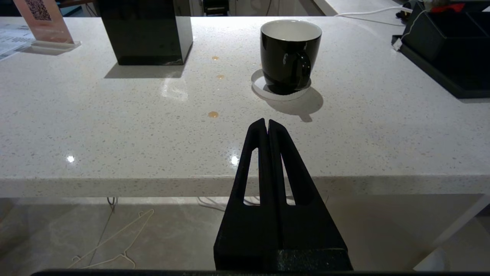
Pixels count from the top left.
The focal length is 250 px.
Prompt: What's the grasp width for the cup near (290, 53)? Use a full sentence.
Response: The real width of the cup near (290, 53) is roughly 3.3 in.

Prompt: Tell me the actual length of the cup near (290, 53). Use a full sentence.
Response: Measured end to end, the cup near (290, 53) is approximately 4.7 in.

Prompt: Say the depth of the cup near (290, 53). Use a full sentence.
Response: By my estimate, the cup near (290, 53) is 13.6 in from the camera.

